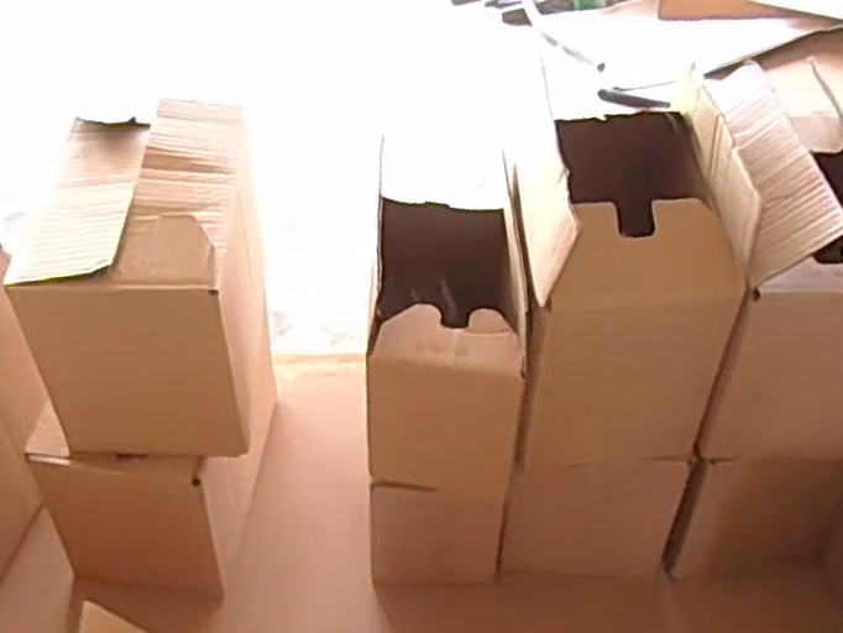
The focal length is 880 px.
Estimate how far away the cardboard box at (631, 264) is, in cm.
63.3
